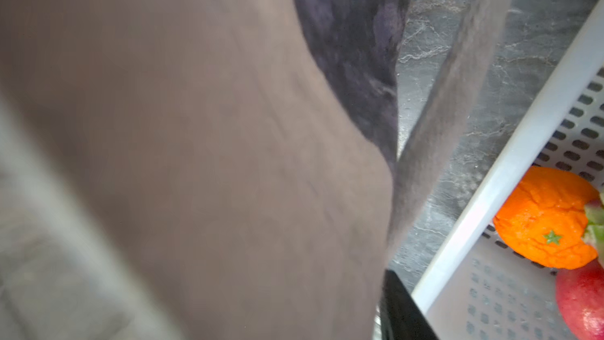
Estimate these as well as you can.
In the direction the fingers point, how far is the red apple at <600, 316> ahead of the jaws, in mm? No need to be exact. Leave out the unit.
49
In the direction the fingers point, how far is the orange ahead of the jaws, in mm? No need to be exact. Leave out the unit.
75
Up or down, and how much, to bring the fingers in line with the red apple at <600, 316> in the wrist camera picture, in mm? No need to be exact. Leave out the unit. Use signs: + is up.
-101
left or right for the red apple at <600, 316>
right
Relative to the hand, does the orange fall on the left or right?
right
